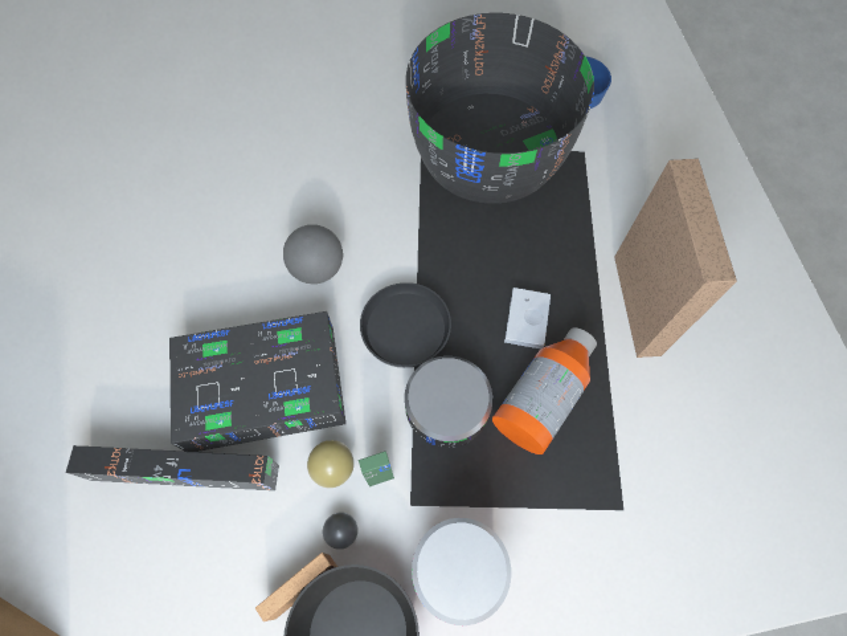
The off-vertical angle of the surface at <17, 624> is 0 deg.
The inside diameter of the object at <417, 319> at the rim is 9.1 cm.
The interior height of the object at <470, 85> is 10.5 cm.
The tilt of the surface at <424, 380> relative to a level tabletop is 0 deg.
